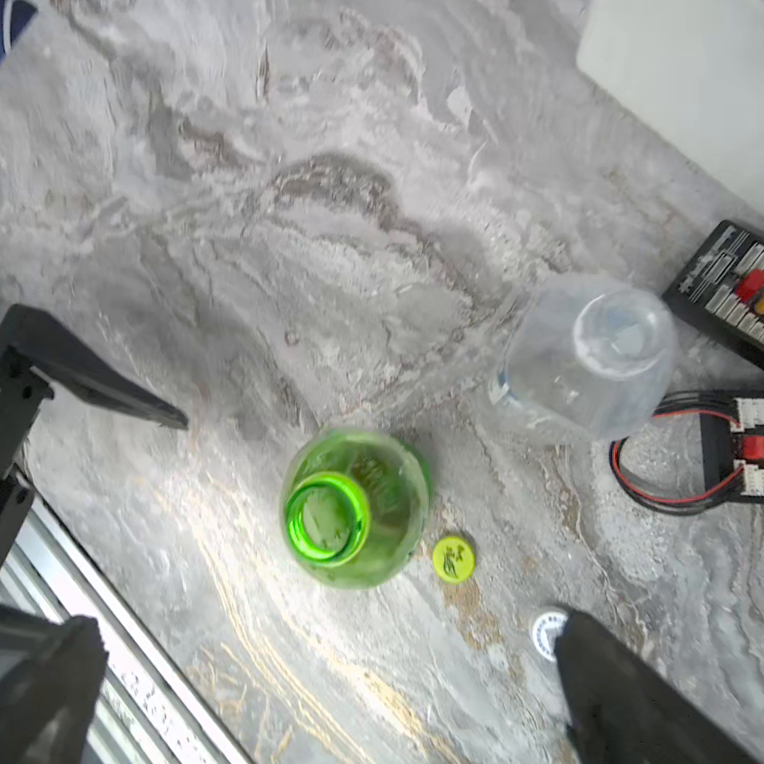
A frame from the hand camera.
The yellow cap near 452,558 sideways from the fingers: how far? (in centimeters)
right: 8.3 cm
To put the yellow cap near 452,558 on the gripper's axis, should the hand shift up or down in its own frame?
down
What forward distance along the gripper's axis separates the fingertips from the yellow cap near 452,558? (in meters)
0.191 m
